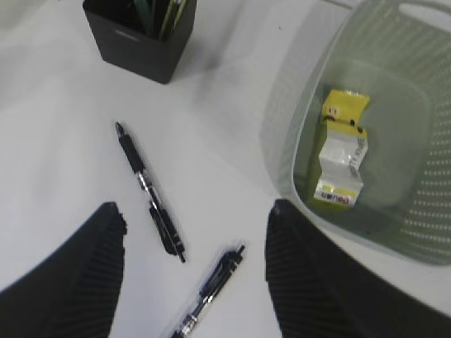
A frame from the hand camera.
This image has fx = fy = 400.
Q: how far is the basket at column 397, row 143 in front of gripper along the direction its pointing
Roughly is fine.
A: 26 cm.
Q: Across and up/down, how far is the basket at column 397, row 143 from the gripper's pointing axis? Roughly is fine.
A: 21 cm right, 11 cm down.
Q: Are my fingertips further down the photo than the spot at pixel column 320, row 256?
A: No.
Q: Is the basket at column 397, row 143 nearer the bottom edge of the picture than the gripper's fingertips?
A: No.
